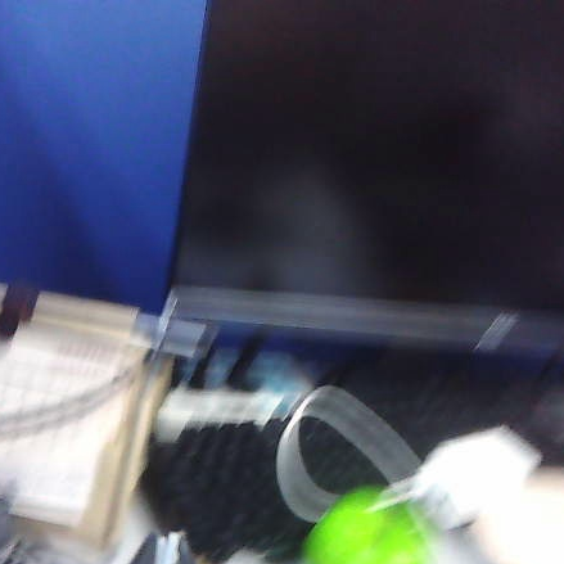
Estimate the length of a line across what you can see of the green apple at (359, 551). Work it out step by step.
Physical span ≈ 8.0 cm
Edges: (305, 551), (429, 551)
Span in the image = 429 − 305 = 124 px
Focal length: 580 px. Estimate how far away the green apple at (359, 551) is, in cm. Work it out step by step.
Depth = focal length × physical span ÷ span in the image = 580 × 8.0 ÷ 124 = 37.4 cm
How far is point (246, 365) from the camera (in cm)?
56.8
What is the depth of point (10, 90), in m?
0.501
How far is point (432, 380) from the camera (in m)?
0.615
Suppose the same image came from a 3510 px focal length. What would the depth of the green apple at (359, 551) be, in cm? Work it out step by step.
Depth = focal length × physical span ÷ span in the image = 3510 × 8.0 ÷ 124 = 226.5 cm
